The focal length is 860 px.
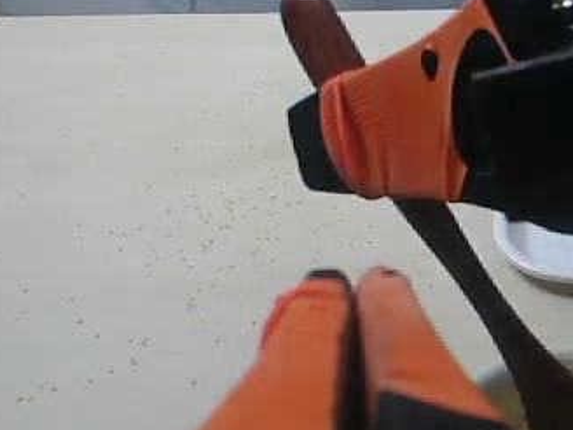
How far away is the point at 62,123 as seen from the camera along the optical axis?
1.948 feet

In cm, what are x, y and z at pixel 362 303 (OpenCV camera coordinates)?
(0.9, 1.1, 10.6)

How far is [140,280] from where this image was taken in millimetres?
453

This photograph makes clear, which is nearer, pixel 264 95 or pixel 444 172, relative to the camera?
pixel 444 172

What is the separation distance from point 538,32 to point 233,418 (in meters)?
0.11

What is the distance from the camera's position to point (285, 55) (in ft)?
2.16

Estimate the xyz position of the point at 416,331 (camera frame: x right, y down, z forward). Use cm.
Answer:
(1.5, 1.3, 9.9)

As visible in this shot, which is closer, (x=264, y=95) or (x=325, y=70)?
(x=325, y=70)

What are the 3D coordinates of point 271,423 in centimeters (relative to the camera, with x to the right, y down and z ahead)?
(-0.1, 1.9, 8.2)

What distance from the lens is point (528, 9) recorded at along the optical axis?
0.16m

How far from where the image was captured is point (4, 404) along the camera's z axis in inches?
15.62

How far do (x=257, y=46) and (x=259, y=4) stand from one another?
17.5cm

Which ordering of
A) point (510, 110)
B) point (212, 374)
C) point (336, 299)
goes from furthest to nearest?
point (212, 374) > point (510, 110) > point (336, 299)

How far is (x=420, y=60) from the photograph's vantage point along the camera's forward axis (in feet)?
0.56

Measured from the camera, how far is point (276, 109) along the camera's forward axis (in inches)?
23.19

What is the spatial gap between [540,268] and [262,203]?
161 mm

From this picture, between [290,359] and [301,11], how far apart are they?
0.13 meters

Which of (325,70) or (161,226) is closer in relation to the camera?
(325,70)

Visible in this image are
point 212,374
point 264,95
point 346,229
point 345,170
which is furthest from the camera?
point 264,95

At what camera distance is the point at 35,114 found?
0.61 m

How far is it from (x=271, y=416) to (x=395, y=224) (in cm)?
39.8

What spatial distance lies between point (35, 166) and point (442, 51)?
1.400 ft

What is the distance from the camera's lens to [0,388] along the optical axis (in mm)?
405
